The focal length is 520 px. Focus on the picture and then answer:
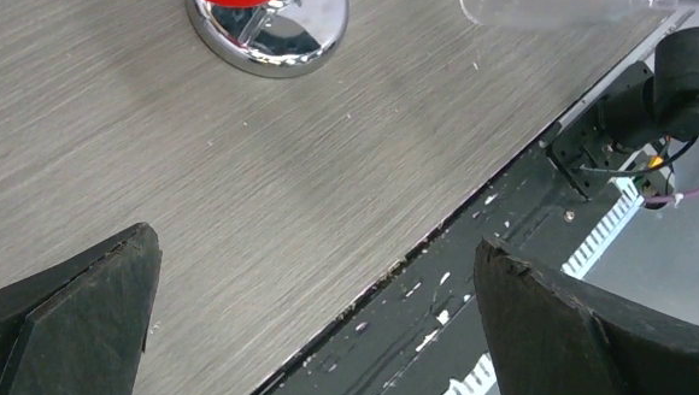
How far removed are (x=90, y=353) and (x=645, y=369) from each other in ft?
0.321

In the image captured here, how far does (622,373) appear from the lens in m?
0.079

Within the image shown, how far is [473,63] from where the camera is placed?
53.9 cm

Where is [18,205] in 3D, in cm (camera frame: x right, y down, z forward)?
(-23.6, 0.6, 36.0)

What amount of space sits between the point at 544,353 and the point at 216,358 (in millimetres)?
326

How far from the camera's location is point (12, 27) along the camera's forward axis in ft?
1.261

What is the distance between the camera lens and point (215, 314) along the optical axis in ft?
1.290

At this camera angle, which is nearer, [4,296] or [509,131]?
[4,296]

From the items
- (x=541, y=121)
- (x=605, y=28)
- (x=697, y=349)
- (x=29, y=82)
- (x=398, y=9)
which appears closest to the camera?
(x=697, y=349)

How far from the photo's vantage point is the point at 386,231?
0.460 m

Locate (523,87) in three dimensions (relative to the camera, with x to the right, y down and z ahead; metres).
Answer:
(0.185, -0.117, 0.556)

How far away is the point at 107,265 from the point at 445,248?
1.291 feet

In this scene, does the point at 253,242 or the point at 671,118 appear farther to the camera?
the point at 671,118

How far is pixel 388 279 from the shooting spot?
457mm

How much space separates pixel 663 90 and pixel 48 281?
510 millimetres

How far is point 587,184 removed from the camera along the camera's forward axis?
549mm

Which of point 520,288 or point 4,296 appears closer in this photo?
point 4,296

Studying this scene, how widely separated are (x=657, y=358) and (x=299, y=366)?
0.364 meters

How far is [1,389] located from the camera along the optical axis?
74mm

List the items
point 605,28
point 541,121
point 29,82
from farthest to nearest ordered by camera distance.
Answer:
point 605,28
point 541,121
point 29,82

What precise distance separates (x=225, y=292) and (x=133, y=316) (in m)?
0.280

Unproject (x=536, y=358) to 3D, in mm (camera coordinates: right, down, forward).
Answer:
(38, 33, 108)

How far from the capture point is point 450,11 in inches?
21.42
